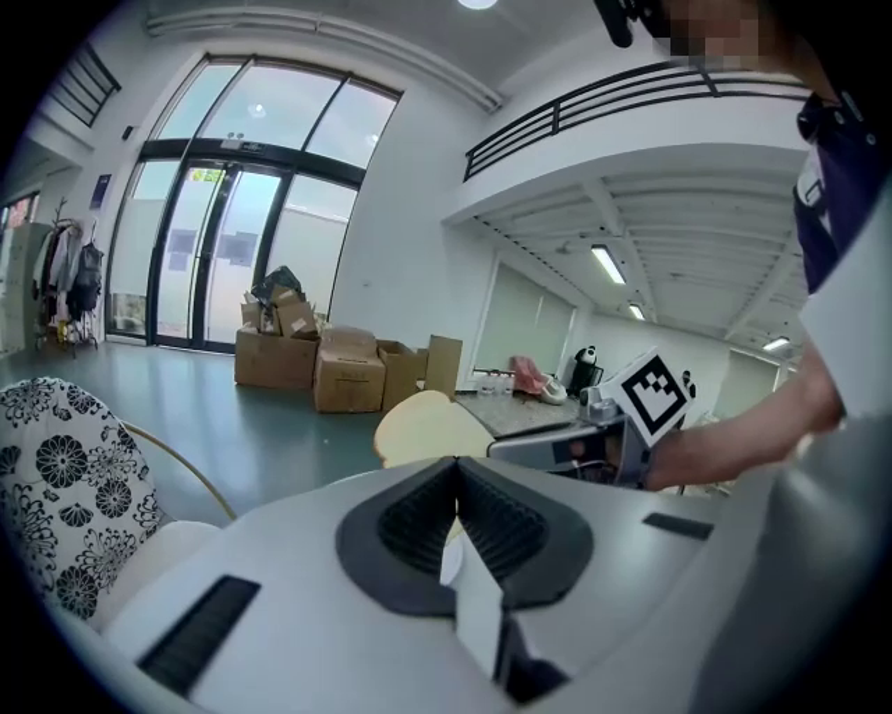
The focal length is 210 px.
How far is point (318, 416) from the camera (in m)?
1.54
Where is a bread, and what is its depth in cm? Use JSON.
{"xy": [421, 428], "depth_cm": 20.9}
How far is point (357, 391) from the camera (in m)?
1.71
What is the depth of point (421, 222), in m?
2.63
